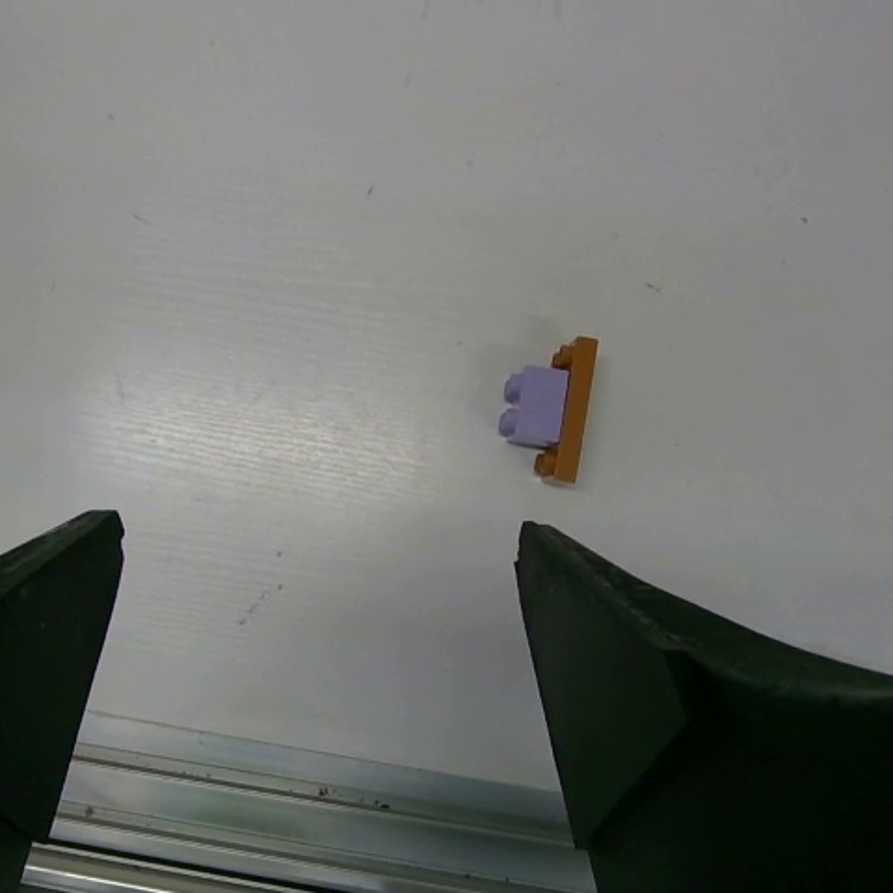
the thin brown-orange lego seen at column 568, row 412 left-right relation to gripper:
Right.
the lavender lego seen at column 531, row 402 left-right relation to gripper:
Right.
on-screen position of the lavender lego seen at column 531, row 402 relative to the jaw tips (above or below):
Above.
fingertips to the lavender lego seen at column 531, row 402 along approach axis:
13.6 cm.
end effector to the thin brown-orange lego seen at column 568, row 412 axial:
13.1 cm.
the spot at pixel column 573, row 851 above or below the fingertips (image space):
Below.
